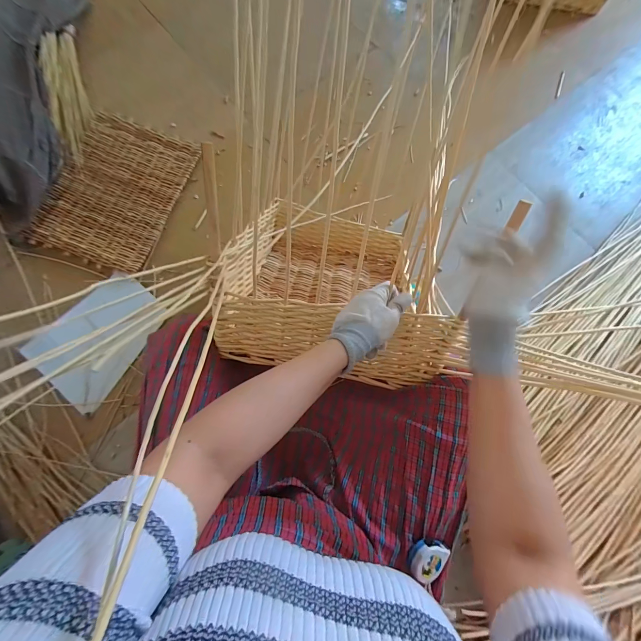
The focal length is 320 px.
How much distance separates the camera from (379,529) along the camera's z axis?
0.455 metres

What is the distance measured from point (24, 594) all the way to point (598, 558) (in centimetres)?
100.1

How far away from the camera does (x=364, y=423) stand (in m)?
0.568

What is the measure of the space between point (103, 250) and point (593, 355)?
144.7 centimetres

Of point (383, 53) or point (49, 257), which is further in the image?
point (383, 53)

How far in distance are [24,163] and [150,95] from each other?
1.401 feet

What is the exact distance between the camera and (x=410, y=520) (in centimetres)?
45.5

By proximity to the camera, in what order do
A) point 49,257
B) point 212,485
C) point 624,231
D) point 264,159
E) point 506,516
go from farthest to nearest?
1. point 624,231
2. point 49,257
3. point 264,159
4. point 506,516
5. point 212,485

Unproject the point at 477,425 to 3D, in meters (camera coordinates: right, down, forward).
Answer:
(0.177, 0.118, 0.358)

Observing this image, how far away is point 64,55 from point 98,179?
458 millimetres

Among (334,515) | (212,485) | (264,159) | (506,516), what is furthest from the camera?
(264,159)

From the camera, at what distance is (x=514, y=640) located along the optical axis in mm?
241

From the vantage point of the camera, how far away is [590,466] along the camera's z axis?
2.382 feet

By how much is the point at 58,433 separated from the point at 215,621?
34.06 inches

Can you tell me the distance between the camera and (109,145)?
3.321ft

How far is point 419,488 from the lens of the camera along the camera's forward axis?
463 millimetres

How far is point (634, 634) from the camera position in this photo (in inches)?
26.11

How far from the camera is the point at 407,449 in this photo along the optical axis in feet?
1.603

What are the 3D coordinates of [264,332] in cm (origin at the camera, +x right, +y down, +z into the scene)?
(-9.8, 2.2, 55.3)

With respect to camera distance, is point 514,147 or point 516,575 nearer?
point 516,575

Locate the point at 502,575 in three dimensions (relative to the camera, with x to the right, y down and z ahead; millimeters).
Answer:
(170, 239, 297)

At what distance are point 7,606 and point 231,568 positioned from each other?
0.370ft
